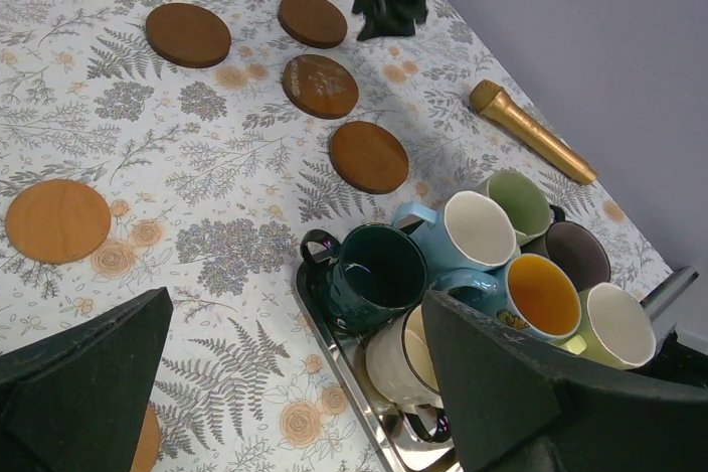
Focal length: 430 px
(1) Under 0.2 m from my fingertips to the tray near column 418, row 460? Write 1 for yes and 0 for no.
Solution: 0
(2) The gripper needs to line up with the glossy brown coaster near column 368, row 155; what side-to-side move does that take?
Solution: Right by 0.090 m.
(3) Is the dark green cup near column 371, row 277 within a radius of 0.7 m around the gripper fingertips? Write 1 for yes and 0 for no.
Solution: 1
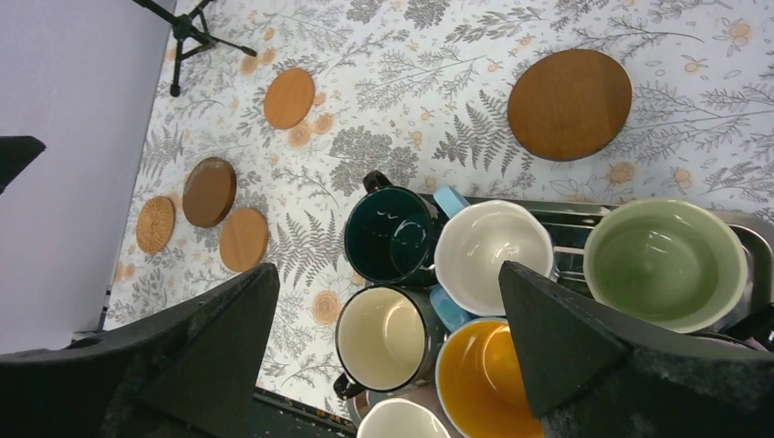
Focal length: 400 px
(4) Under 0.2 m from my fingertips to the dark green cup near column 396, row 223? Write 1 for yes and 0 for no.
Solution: 0
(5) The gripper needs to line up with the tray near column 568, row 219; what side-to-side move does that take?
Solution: Right by 0.162 m.
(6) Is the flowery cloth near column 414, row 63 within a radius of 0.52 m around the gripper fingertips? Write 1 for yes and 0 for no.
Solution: 1
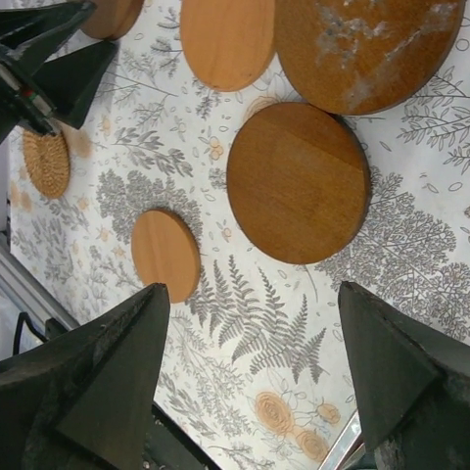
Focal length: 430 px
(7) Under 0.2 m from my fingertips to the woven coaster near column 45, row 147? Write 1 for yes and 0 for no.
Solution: 0
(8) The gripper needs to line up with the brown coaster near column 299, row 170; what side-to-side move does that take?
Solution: Right by 0.029 m.
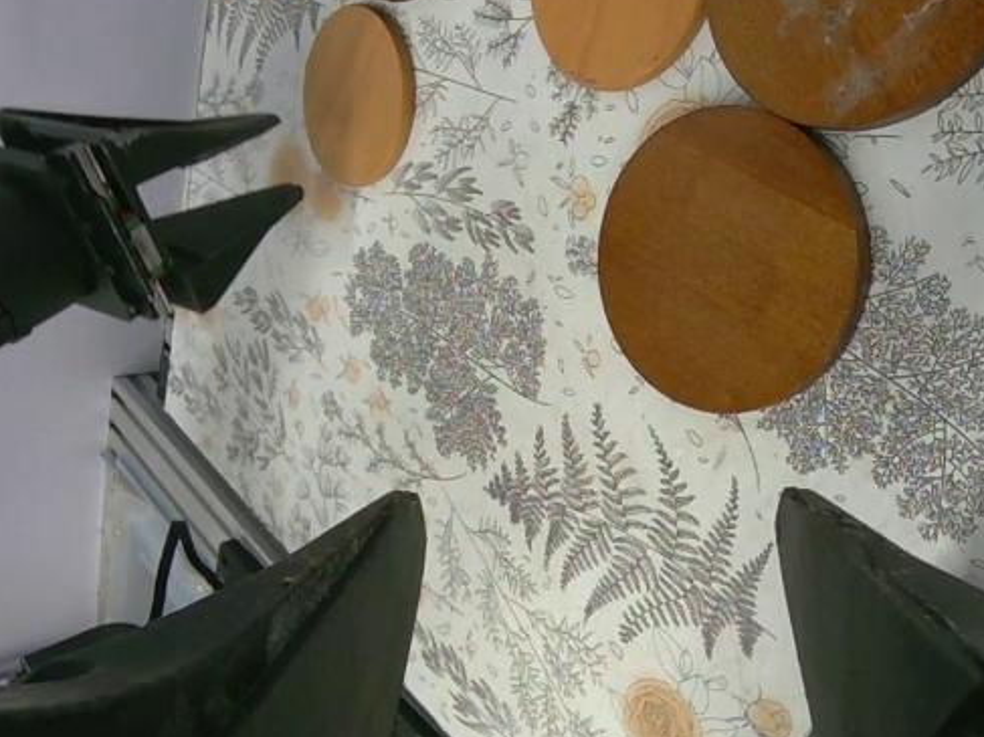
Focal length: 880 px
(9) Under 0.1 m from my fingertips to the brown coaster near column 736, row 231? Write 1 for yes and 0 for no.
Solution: 0
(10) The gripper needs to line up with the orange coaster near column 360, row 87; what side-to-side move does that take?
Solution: Left by 0.124 m.
